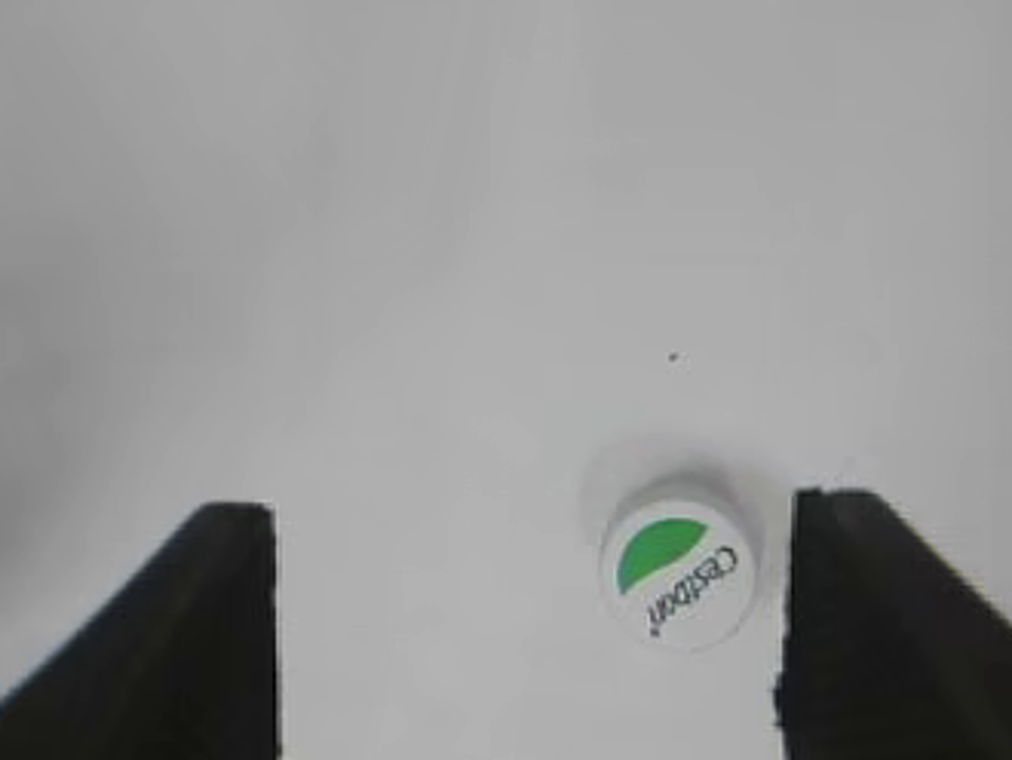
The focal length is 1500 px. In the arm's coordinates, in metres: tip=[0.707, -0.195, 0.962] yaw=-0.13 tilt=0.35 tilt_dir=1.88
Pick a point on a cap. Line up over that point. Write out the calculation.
Cap: pixel (679, 568)
Where the gripper would land: (656, 322)
Offset right in the picture ≈ 0.005 m
Offset up in the picture ≈ -0.047 m
Picture right, in the arm's axes = (cos(yaw), sin(yaw)) = (cos(-0.13), sin(-0.13)) = (0.992, -0.130)
Picture up, in the arm's axes = (-sin(yaw), cos(yaw)) = (0.130, 0.992)
Move = offset right × picture right + offset up × picture up = 0.005 × (0.992, -0.130) + (-0.047) × (0.130, 0.992) = (-0.001, -0.047) m
Target = tip + move = (0.707, -0.195) + (-0.001, -0.047) = (0.706, -0.242) m
Length of the move = √((-0.001)² + (-0.047)²) = 0.047 m
Already lined up (within 0.02 m)? 0.047 ≥ 0.02, so no
